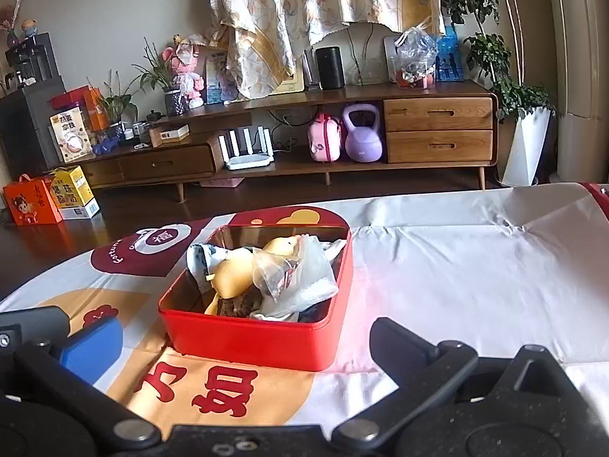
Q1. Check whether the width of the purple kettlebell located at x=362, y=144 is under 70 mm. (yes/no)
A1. No.

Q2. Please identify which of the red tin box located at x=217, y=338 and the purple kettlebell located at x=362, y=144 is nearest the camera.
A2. Of the red tin box located at x=217, y=338 and the purple kettlebell located at x=362, y=144, the shallower in depth is the red tin box.

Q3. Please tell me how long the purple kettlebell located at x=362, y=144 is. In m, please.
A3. At its longest, the purple kettlebell located at x=362, y=144 measures roughly 0.264 m.

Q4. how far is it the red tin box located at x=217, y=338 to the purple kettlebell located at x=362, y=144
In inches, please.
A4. The vector from the red tin box located at x=217, y=338 to the purple kettlebell located at x=362, y=144 has a length of 57.1 in.

